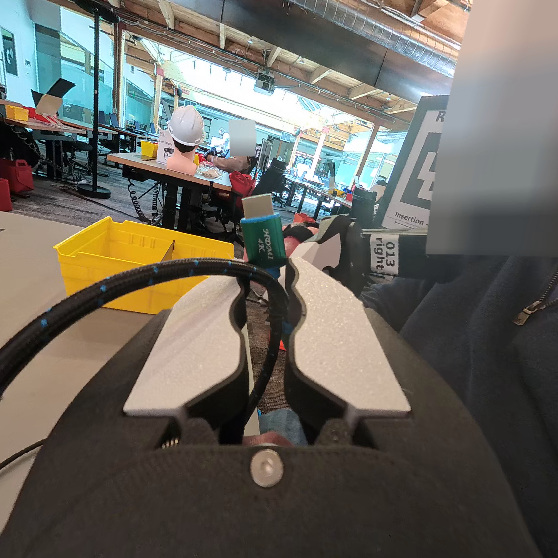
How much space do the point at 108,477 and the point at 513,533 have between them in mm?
70

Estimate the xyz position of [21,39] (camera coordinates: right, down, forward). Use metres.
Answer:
(-4.715, -4.348, 4.747)

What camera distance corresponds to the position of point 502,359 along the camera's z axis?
268 mm

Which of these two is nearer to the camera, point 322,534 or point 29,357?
point 322,534

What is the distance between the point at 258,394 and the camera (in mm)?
143

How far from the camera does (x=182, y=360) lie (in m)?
0.073

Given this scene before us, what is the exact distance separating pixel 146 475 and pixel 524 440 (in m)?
0.297

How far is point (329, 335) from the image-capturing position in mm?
83

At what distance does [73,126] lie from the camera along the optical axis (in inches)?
130.01

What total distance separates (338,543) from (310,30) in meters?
4.742

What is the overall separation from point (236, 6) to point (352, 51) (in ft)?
5.165

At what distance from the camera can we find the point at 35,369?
0.317 metres

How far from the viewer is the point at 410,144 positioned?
63.5 cm

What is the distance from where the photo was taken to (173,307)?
0.300 ft

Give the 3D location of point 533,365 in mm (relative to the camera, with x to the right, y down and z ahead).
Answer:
(224, 78, 245)

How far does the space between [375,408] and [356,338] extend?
0.023m

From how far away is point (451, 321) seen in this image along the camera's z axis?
33.6 centimetres

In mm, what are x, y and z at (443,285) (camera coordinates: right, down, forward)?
(224, 10, 377)

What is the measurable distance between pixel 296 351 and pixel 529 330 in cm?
30.3
